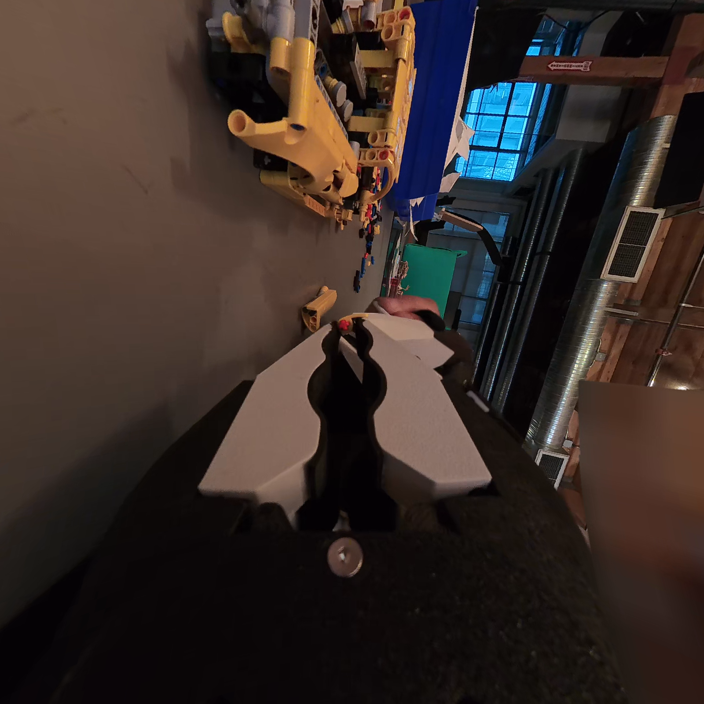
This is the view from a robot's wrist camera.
Do you think the point at column 33, row 406 or the point at column 570, row 312 is closer to the camera?
point at column 33, row 406
Note to self: check how much farther the point at column 613, row 4 is from the camera than the point at column 189, row 140. Report lengths in inches. Round it.
17
how about the point at column 226, row 413, is it farther than 7 inches from the camera
Write 1 for yes and 0 for no.
0
Using depth, how far is the point at column 189, row 140 from the point at column 334, row 287? Report lengths in inches. Round it.
10
depth of the point at column 184, row 95
Report lengths in inches. Round it.
4
How far away does the point at column 334, row 287 sit from the point where this was shot? Report lengths in inches. Round it.
14
